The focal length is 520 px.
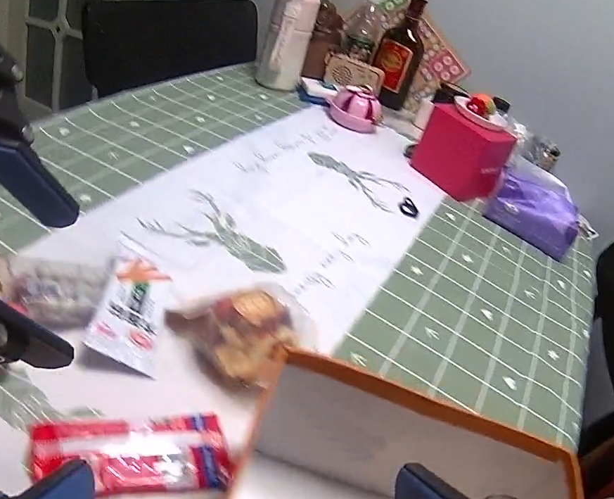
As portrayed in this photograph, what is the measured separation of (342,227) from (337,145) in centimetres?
24.7

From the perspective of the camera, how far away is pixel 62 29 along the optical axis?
164.1cm

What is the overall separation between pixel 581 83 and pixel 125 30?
33.89 inches

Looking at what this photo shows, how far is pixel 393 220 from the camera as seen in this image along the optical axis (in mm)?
700

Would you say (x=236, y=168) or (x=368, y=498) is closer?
(x=368, y=498)

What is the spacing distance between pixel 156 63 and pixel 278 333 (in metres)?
0.714

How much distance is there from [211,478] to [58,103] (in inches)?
73.44

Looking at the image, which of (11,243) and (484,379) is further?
(484,379)

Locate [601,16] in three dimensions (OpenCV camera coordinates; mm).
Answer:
(577, -477, 840)

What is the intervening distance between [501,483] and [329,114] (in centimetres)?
75.2

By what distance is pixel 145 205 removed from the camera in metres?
0.568

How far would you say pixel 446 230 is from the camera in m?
0.731

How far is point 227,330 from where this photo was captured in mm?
397

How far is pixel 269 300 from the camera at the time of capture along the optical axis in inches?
15.98

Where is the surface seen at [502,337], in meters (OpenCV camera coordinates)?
(0.226, 0.093, 0.572)

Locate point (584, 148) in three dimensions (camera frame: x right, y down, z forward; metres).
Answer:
(0.568, -0.228, 0.965)

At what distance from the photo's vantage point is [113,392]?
0.366 metres

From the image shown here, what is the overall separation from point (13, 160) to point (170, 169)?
1.562 ft

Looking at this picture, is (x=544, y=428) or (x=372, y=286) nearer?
(x=544, y=428)

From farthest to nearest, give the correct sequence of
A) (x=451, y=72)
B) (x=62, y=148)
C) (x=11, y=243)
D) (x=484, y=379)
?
(x=451, y=72) → (x=62, y=148) → (x=484, y=379) → (x=11, y=243)

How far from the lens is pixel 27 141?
179 mm

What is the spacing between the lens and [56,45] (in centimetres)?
168.5

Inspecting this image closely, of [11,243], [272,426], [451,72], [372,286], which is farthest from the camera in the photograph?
[451,72]
